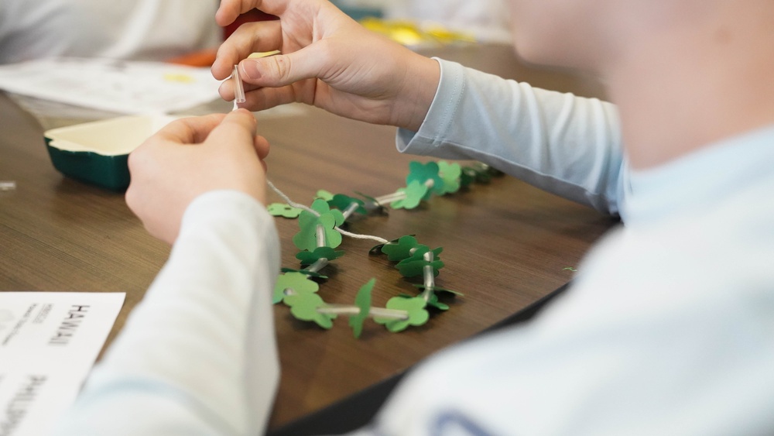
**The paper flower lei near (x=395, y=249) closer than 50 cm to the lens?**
no

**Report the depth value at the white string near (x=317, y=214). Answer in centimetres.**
94.3 cm.

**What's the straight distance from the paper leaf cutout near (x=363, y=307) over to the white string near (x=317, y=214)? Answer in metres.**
roughly 0.151 m

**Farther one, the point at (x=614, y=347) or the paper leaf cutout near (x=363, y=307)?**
The paper leaf cutout near (x=363, y=307) is farther.

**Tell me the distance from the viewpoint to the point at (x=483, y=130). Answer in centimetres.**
It's about 105.9 cm away.

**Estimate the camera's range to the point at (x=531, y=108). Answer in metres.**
Depth: 1.076 m.

